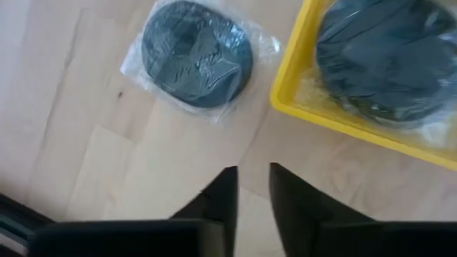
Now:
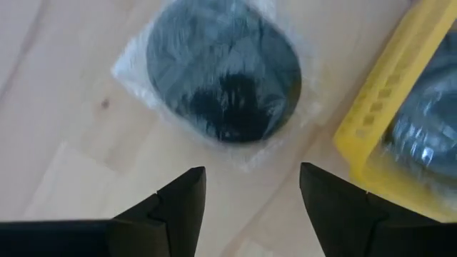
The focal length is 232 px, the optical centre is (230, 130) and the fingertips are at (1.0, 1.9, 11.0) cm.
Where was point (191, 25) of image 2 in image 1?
[168, 26]
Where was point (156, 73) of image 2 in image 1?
[148, 65]
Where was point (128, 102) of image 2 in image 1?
[135, 90]
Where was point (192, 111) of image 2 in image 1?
[175, 87]
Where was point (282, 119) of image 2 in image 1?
[241, 84]
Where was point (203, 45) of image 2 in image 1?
[177, 39]
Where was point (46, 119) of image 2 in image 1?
[83, 111]
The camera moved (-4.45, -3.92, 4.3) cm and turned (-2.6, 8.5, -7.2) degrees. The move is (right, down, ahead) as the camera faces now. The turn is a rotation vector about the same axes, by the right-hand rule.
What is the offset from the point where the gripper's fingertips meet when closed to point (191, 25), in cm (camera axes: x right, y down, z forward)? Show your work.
Same point in image 1: (168, 26)
Lens distortion: small
Corrected for the turn = (168, 26) rotated by (2.6, -8.5, 7.2) degrees = (143, -2)
Shift in x = 143 - 191 = -48 px
Pixels from centre = 143 - 230 = -87 px
Depth = (focal length * move right - pixels from centre * move ahead) / shift = (232 * (-4.45) - (-87) * 4.3) / (-48) = (-1032.4 - (-374.1)) / (-48) = -658.3 / (-48) = 13.7 cm
Right of the camera = (x - centre x) * depth / focal length = (191 - 230) * 13.7 / 232 = -2.3 cm
Down from the camera = (y - centre y) * depth / focal length = (25 - 130) * 13.7 / 232 = -6.2 cm
From the fingertips = (right, down, depth) - fingertips = (-2.3, -6.2, 13.7) - (1.0, 1.9, 11.0) = (-3.3, -8.1, 2.7) cm
Between the fingers? no
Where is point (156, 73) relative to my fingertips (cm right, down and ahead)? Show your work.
Same point in image 1: (148, 65)
Lens distortion: small
Corrected for the turn = (148, 65) rotated by (2.6, -8.5, 7.2) degrees = (116, 36)
Shift in x = 116 - 156 = -40 px
Pixels from centre = 116 - 230 = -114 px
Depth = (focal length * move right - pixels from centre * move ahead) / shift = (232 * (-4.45) - (-114) * 4.3) / (-40) = (-1032.4 - (-490.2)) / (-40) = -542.2 / (-40) = 13.6 cm
Right of the camera = (x - centre x) * depth / focal length = (156 - 230) * 13.6 / 232 = -4.3 cm
Down from the camera = (y - centre y) * depth / focal length = (73 - 130) * 13.6 / 232 = -3.3 cm
From the fingertips = (right, down, depth) - fingertips = (-4.3, -3.3, 13.6) - (1.0, 1.9, 11.0) = (-5.3, -5.2, 2.6) cm
Between the fingers? no
